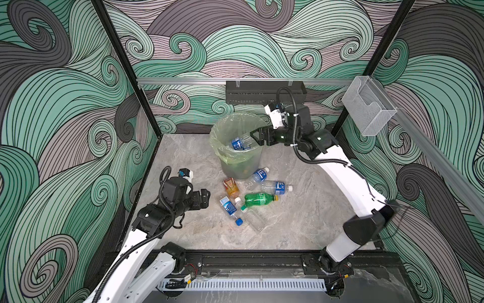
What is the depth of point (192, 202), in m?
0.628
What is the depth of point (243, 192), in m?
0.968
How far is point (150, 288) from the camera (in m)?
0.542
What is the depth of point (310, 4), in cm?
73.8
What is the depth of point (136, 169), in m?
1.019
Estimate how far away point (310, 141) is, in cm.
49.7
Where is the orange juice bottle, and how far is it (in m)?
(232, 189), 0.917 m
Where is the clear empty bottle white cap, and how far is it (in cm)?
(256, 220), 86.5 cm
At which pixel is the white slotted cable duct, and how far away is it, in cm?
(307, 284), 71.2 cm
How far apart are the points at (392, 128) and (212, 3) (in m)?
0.925
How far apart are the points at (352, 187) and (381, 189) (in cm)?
58.8
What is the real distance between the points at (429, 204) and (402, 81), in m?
0.484
